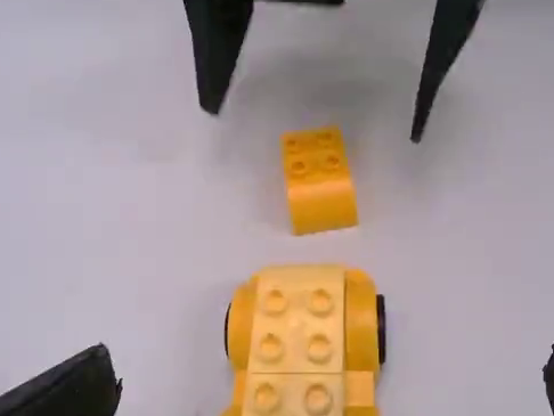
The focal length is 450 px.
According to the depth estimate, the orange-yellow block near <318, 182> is 212 mm from the camera.
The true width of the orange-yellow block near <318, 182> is 31 mm.
